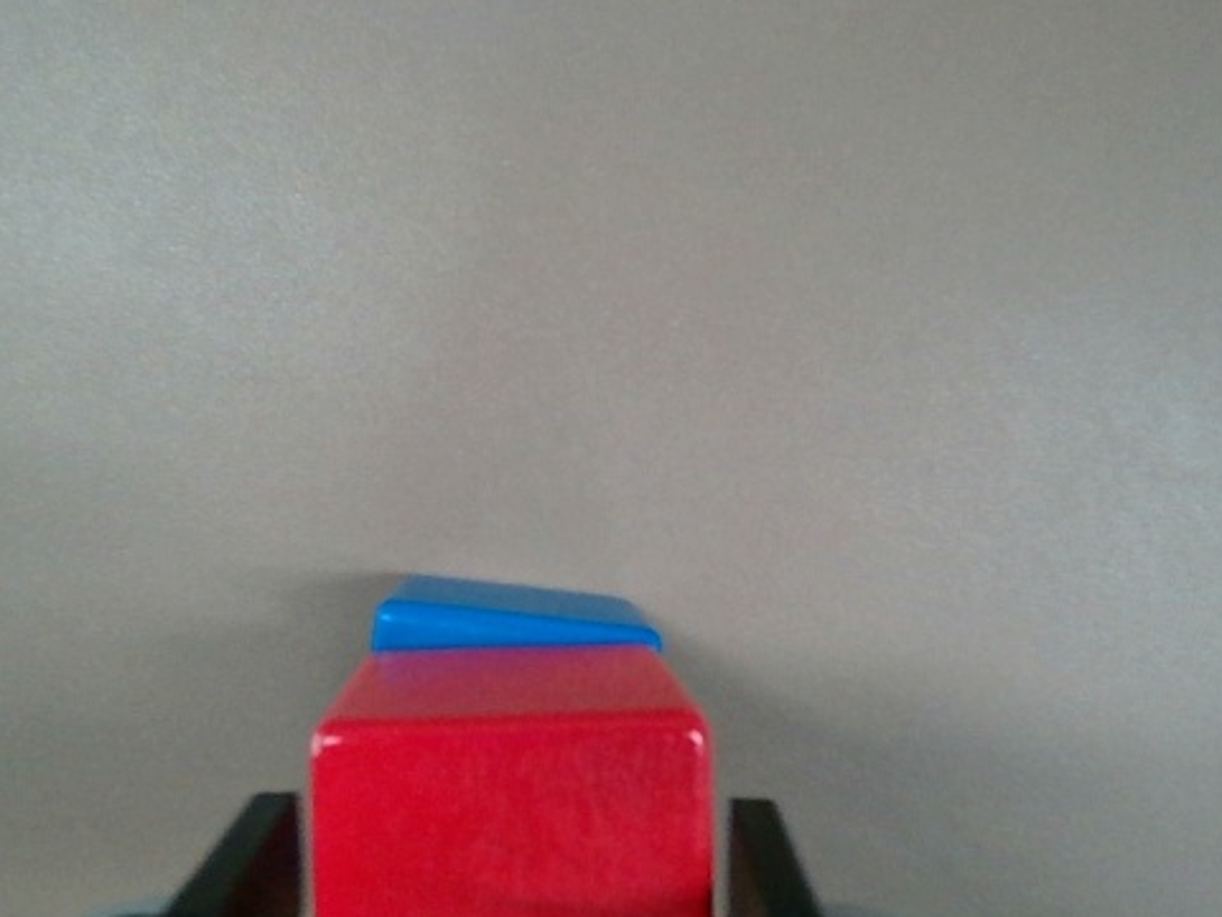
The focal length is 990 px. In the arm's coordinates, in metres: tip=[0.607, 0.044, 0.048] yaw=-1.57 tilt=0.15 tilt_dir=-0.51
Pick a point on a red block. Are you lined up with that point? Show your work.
Red block: pixel (510, 849)
Spot straight below the gripper: (522, 844)
Offset right in the image ~ -0.002 m
Offset up in the image ~ 0.014 m
Image right, in the arm's axes = (cos(yaw), sin(yaw)) = (cos(-1.57), sin(-1.57)) = (0.001, -1.000)
Image up, in the arm's axes = (-sin(yaw), cos(yaw)) = (1.000, 0.001)
Move = offset right * image right + offset up * image up = -0.002 * (0.001, -1.000) + 0.014 * (1.000, 0.001) = (0.014, 0.002) m
New position = tip + move = (0.607, 0.044) + (0.014, 0.002) = (0.621, 0.046) m
Length of the move = sqrt(0.014**2 + 0.002**2) = 0.014 m
Lined up (within 0.02 m)? 0.014 < 0.02, so yes
